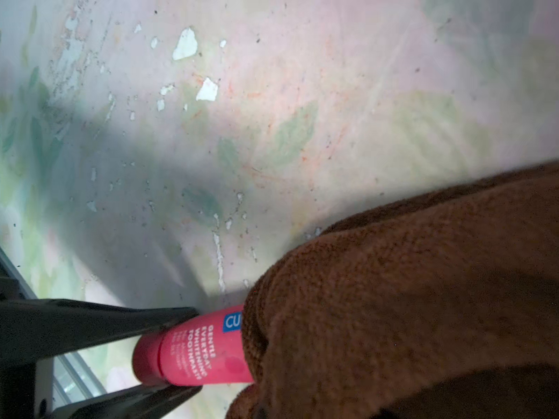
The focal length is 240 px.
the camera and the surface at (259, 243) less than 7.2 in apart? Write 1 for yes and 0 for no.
1
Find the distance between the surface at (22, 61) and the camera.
11 in
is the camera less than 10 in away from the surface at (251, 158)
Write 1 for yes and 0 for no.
1
